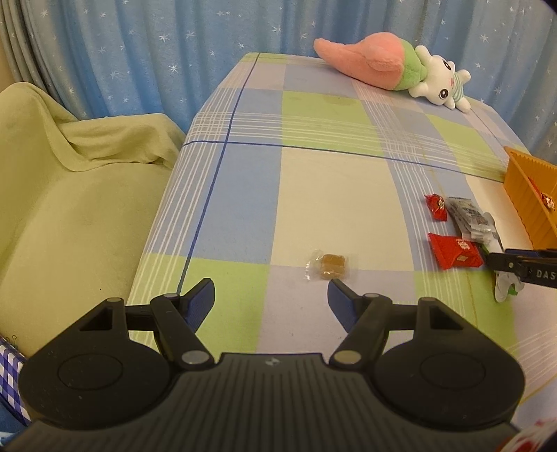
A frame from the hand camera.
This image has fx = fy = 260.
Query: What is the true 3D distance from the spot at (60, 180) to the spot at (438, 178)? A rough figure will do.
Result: 1203mm.
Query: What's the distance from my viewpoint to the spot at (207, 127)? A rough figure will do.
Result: 365mm.
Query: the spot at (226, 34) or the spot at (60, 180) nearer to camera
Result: The spot at (226, 34).
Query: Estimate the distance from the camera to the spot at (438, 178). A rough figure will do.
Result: 321mm.
